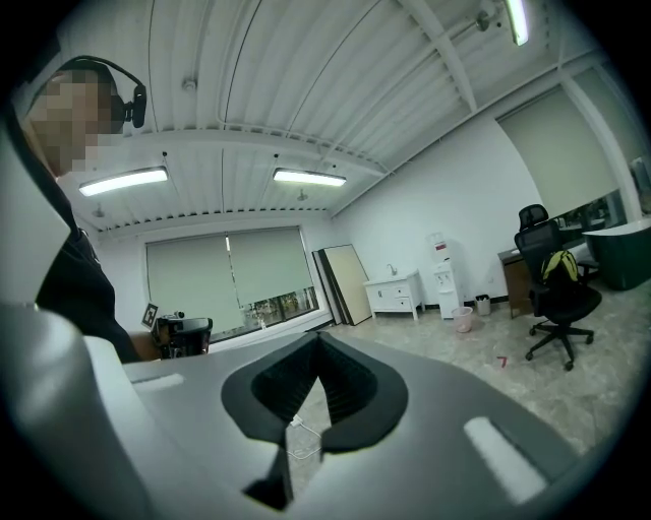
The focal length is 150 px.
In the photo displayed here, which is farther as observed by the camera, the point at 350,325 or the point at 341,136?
the point at 350,325

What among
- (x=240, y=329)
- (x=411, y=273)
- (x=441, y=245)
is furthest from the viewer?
(x=240, y=329)

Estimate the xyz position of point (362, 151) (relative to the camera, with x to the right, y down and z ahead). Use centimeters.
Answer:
(72.7, -178.9, 220.2)

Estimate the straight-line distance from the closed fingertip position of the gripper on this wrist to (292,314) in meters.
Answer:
3.693

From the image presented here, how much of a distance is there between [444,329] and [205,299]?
4114 mm

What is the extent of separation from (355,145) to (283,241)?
2.621 metres

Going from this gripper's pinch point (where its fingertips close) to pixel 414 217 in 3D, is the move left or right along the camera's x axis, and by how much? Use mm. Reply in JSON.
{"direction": "right", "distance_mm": 1780}

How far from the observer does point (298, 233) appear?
158.29 inches

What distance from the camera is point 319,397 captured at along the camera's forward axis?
122.8 centimetres

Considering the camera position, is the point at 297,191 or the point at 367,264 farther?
the point at 367,264

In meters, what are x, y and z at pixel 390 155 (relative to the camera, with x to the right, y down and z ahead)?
(1.328, -1.927, 2.396)

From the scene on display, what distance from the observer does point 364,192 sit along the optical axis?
132.72 inches

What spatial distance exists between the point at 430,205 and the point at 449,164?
2.529ft

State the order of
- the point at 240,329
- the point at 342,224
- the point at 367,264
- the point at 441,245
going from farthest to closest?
1. the point at 342,224
2. the point at 367,264
3. the point at 240,329
4. the point at 441,245

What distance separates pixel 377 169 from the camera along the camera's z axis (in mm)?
2556

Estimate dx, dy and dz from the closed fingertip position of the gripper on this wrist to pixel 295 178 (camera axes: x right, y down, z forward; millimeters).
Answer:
(-316, -1154, 1830)

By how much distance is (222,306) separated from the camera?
273.3 cm

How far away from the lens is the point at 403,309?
2.520 metres

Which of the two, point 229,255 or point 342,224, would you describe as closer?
point 229,255

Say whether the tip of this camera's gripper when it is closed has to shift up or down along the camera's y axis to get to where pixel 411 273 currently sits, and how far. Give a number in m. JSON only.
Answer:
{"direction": "down", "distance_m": 0.219}

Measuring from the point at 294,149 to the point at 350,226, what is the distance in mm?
2655

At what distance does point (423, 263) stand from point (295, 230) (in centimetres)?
308.6

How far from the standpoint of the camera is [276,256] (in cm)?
357.5

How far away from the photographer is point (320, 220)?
424.4cm

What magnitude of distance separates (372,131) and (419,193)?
4.451 ft

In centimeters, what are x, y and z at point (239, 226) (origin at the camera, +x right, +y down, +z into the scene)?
(-179.2, -71.3, 318.4)

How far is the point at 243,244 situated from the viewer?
3250 mm
